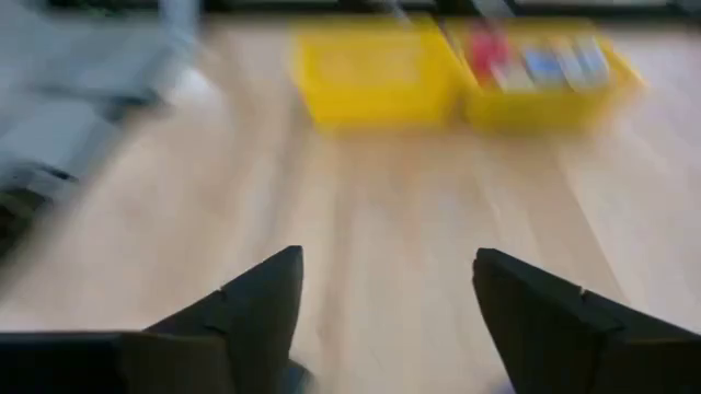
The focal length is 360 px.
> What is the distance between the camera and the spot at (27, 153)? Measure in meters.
~0.335 meters.
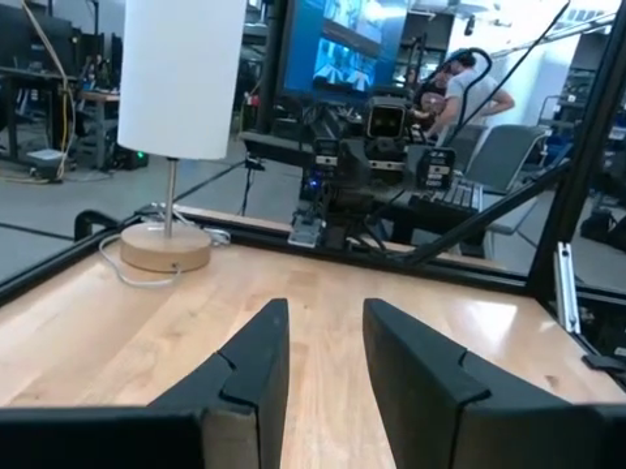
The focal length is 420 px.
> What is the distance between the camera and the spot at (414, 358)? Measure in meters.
~0.074 meters.
